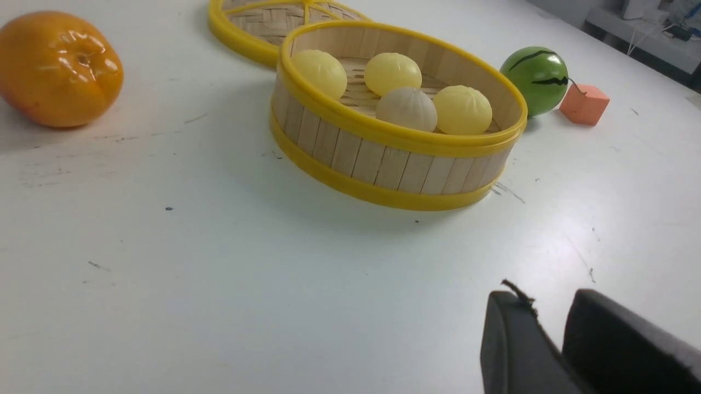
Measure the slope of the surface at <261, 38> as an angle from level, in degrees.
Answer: 10
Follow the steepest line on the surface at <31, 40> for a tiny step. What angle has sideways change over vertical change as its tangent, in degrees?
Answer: 49
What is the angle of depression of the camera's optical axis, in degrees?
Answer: 37
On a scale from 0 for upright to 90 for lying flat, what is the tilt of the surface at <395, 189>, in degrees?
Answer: 2
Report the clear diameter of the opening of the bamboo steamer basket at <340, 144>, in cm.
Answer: 20.9
